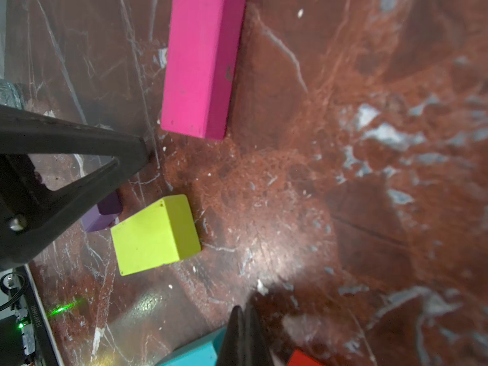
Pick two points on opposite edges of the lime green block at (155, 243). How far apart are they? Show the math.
Real span ≈ 2.8 cm
Edges: (146, 207), (161, 264)
Span in the image = √((161 − 146)² + (264 − 207)²) = 59 px
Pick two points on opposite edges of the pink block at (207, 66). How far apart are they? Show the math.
Real span ≈ 3.0 cm
Edges: (167, 62), (233, 70)
Span in the image = √((233 − 167)² + (70 − 62)²) = 66 px
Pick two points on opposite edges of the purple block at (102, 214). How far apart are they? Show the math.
Real span ≈ 3.3 cm
Edges: (84, 228), (120, 202)
Span in the image = √((120 − 84)² + (228 − 202)²) = 44 px
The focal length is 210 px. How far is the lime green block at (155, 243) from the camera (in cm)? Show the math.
Distance = focal length × real span ÷ span in the image = 210 × 2.8 ÷ 59 = 10.0 cm
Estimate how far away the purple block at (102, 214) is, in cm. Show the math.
Distance = focal length × real span ÷ span in the image = 210 × 3.3 ÷ 44 = 15.8 cm
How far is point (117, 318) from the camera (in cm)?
17.1
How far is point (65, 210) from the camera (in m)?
0.109
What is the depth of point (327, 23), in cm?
7.2
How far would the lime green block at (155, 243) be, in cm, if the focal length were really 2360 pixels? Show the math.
Distance = focal length × real span ÷ span in the image = 2360 × 2.8 ÷ 59 = 112.0 cm
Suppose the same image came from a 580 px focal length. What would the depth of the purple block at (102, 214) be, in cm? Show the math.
Distance = focal length × real span ÷ span in the image = 580 × 3.3 ÷ 44 = 43.5 cm
